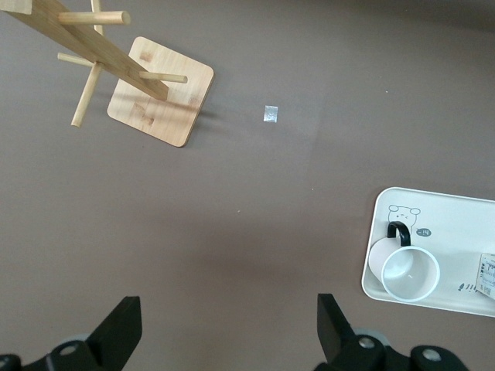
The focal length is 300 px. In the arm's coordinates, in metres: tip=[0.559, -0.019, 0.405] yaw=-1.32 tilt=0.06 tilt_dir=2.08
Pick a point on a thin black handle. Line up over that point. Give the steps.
Thin black handle: at (394, 226)
Going straight down, the gripper lands at: (256, 199)
Error right in the picture ≈ 0.241 m
Error up in the picture ≈ -0.043 m
Picture right, in the arm's axes = (cos(yaw), sin(yaw)) = (cos(-1.32), sin(-1.32)) = (0.248, -0.969)
Picture up, in the arm's axes = (-sin(yaw), cos(yaw)) = (0.969, 0.248)
Move = error right * picture right + error up * picture up = 0.241 * (0.248, -0.969) + (-0.043) * (0.969, 0.248) = (0.018, -0.244) m
Target = tip + move = (0.559, -0.019) + (0.018, -0.244) = (0.577, -0.263) m
Distance to move = sqrt(0.018^2 + (-0.244)^2) = 0.245 m
Lined up to begin with (within 0.02 m)? 0.245 >= 0.02, so no
